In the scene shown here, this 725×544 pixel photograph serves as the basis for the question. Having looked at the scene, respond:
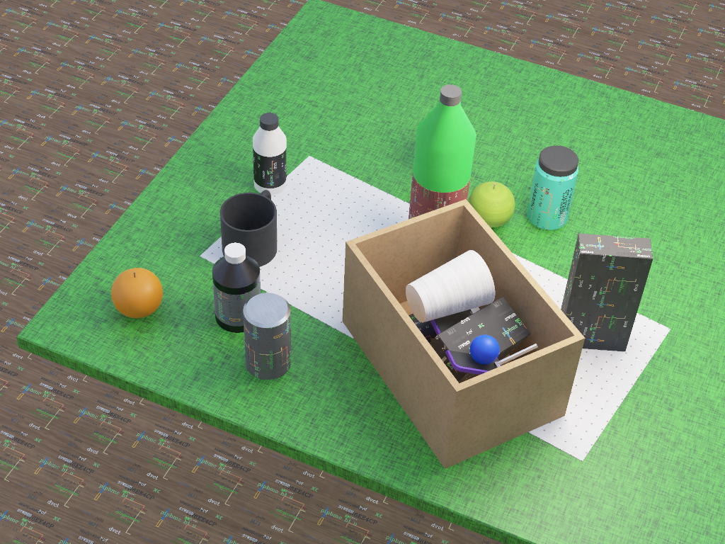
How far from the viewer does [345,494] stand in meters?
2.78

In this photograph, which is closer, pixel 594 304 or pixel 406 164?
pixel 594 304

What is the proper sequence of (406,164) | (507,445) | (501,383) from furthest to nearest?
(406,164), (507,445), (501,383)

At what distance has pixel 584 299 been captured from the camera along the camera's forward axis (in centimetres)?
178.0

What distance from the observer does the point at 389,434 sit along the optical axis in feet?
5.70

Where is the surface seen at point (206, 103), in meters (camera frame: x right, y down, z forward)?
(-0.466, -0.501, 3.706)

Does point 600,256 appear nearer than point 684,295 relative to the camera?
Yes

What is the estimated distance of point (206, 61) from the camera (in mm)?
3850

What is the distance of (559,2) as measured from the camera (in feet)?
13.61

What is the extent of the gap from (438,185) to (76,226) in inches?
67.78

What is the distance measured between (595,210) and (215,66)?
202.5cm

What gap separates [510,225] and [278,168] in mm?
390

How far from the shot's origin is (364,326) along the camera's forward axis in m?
1.80

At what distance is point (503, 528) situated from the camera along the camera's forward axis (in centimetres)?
163.8

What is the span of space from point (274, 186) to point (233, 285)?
0.31m

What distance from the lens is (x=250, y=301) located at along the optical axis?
173.5 cm

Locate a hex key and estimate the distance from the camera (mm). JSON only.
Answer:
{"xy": [513, 356], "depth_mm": 1677}

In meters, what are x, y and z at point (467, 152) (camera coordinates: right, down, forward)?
(0.154, -0.174, 1.815)
